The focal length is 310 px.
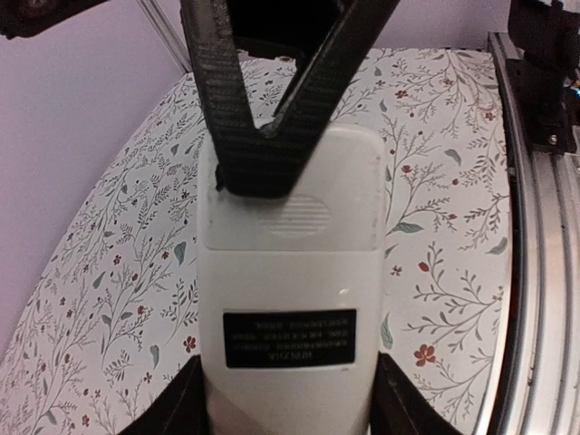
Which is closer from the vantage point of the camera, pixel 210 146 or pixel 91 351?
pixel 210 146

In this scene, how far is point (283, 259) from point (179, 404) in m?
0.05

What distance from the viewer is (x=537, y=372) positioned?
0.17 meters

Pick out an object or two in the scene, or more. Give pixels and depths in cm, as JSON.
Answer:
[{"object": "remote control", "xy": [290, 300], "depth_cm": 7.9}, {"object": "aluminium rail", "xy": [530, 273], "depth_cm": 21.3}, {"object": "black label", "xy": [290, 338], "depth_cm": 7.8}]

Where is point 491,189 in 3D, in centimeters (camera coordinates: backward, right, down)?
(-27.2, 21.1, -2.4)

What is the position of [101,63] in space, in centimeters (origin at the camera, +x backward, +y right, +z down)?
(-54.7, -41.4, -33.2)

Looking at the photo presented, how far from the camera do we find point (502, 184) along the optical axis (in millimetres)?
270

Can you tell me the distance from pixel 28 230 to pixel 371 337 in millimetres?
650

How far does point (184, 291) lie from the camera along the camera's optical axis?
33.5 centimetres

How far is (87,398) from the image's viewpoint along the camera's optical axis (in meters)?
0.29

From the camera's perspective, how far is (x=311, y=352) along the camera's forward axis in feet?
0.26

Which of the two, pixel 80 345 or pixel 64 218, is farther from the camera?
pixel 64 218

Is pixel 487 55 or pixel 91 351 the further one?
pixel 487 55

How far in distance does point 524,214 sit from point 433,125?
6.24 inches

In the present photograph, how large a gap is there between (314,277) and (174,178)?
435 mm

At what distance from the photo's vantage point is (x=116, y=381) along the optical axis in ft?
0.96

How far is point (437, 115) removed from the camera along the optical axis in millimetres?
354

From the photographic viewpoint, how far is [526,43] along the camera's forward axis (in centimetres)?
23.6
